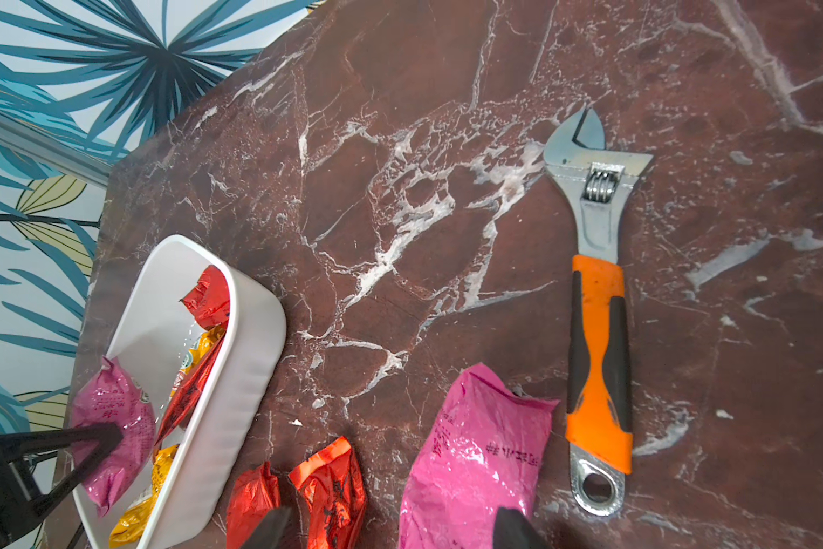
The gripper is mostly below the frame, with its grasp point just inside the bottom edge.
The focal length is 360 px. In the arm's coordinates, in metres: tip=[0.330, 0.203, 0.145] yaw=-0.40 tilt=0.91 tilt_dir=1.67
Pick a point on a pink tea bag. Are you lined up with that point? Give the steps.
Pink tea bag: at (477, 464)
Where the gripper would land, going straight down: (495, 489)
Gap right in the picture ~ -0.007 m
Gap up in the picture ~ 0.010 m
Picture right, in the arm's axes = (cos(yaw), sin(yaw)) = (cos(-0.40), sin(-0.40)) = (0.921, -0.389)
Picture up, in the arm's axes = (-sin(yaw), cos(yaw)) = (0.389, 0.921)
Move = gap right * picture right + gap up * picture up = -0.007 * (0.921, -0.389) + 0.010 * (0.389, 0.921) = (-0.003, 0.012) m
Goal = tip + move = (0.330, 0.203) + (-0.003, 0.012) = (0.327, 0.215) m
Length of the move = sqrt((-0.003)**2 + 0.012**2) = 0.012 m
Lined up (within 0.02 m)? 0.012 < 0.02, so yes
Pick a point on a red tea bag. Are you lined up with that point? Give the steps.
Red tea bag: at (326, 478)
Where the gripper would land, going straight down: (495, 489)
Gap right in the picture ~ -0.123 m
Gap up in the picture ~ -0.003 m
Picture right, in the arm's axes = (cos(yaw), sin(yaw)) = (cos(-0.40), sin(-0.40)) = (0.921, -0.389)
Picture up, in the arm's axes = (-sin(yaw), cos(yaw)) = (0.389, 0.921)
Move = gap right * picture right + gap up * picture up = -0.123 * (0.921, -0.389) + (-0.003) * (0.389, 0.921) = (-0.114, 0.045) m
Goal = tip + move = (0.330, 0.203) + (-0.114, 0.045) = (0.216, 0.248) m
Length of the move = sqrt((-0.114)**2 + 0.045**2) = 0.123 m
Lined up (within 0.02 m)? 0.123 >= 0.02, so no
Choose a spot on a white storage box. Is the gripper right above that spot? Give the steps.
White storage box: at (157, 331)
Where the gripper would land, going straight down: (495, 489)
Gap right in the picture ~ -0.338 m
Gap up in the picture ~ 0.118 m
Picture right, in the arm's axes = (cos(yaw), sin(yaw)) = (cos(-0.40), sin(-0.40)) = (0.921, -0.389)
Picture up, in the arm's axes = (-sin(yaw), cos(yaw)) = (0.389, 0.921)
Move = gap right * picture right + gap up * picture up = -0.338 * (0.921, -0.389) + 0.118 * (0.389, 0.921) = (-0.265, 0.240) m
Goal = tip + move = (0.330, 0.203) + (-0.265, 0.240) = (0.065, 0.443) m
Length of the move = sqrt((-0.265)**2 + 0.240**2) = 0.358 m
Lined up (within 0.02 m)? 0.358 >= 0.02, so no
